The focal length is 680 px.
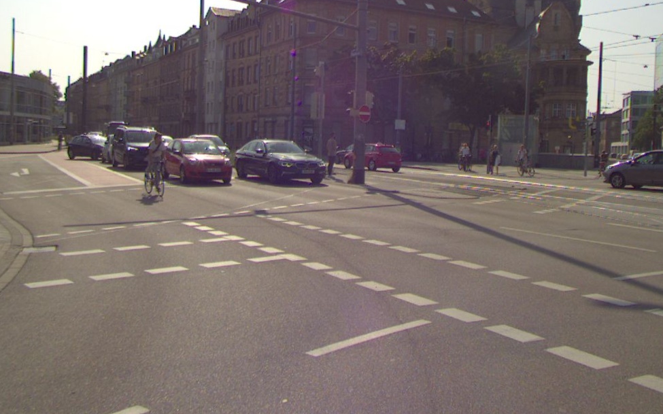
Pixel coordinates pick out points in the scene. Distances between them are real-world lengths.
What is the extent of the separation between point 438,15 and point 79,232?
223 feet

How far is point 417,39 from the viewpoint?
240 feet

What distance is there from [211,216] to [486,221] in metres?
5.50

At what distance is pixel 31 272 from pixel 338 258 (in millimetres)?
3761

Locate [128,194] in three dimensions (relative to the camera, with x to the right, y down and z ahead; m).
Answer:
(-5.44, -0.32, 17.87)

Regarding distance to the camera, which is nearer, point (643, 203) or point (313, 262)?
point (313, 262)

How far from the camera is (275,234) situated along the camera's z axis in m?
11.1

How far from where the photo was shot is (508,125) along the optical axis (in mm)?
56247

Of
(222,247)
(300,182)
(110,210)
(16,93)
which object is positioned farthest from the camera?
(16,93)

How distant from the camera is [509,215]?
47.8 feet

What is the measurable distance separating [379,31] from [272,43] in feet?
40.0

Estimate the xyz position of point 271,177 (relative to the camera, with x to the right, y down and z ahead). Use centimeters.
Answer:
(-205, -96, 2305)

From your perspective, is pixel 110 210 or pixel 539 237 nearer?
pixel 539 237

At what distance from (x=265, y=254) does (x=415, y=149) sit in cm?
6612

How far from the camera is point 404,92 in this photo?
62.0 m

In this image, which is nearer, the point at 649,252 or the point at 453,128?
the point at 649,252

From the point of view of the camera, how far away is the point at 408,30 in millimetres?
72388

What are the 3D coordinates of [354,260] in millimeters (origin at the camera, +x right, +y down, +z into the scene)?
(297, 658, 8901)

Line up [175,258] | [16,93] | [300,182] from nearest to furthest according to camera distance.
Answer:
[175,258] < [300,182] < [16,93]

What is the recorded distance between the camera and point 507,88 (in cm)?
6515

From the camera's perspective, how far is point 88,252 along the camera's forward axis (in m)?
9.18

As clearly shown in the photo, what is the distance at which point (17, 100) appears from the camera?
74.3 m

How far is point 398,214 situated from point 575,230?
12.1 feet
